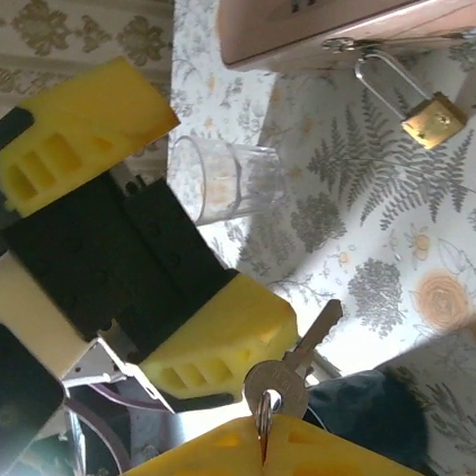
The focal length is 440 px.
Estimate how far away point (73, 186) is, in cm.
12.7
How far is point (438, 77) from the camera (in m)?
0.28
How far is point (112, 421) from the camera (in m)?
0.77
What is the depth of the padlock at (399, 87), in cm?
26.1
